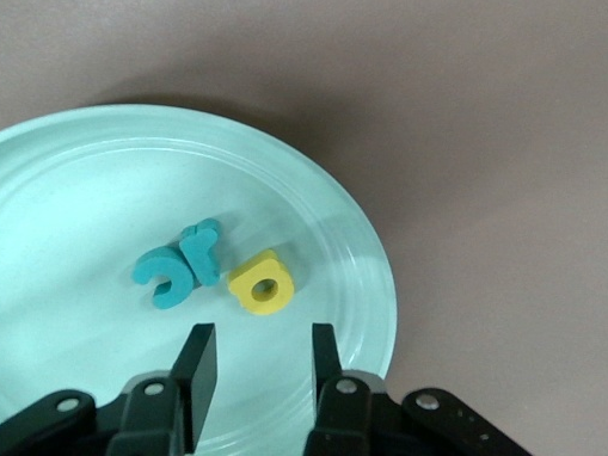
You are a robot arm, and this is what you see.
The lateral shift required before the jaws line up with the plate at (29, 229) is nine centimetres left.
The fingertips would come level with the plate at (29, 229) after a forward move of two centimetres.
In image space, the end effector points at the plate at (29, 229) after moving up.
